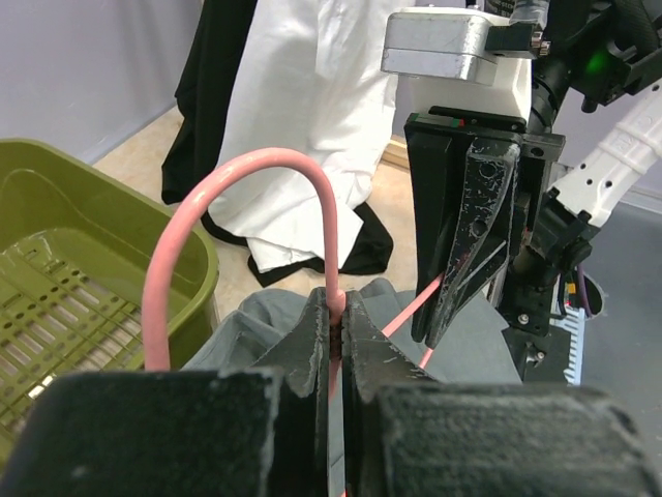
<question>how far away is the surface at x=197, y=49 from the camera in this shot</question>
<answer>460 millimeters</answer>
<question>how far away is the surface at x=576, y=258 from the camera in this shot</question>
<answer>488 millimeters</answer>
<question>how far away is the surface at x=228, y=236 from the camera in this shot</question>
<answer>612 millimeters</answer>
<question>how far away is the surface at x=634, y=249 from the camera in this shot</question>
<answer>661 millimeters</answer>
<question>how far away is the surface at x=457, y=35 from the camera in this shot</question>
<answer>152 millimeters</answer>
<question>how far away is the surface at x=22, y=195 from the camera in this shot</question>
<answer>535 millimeters</answer>
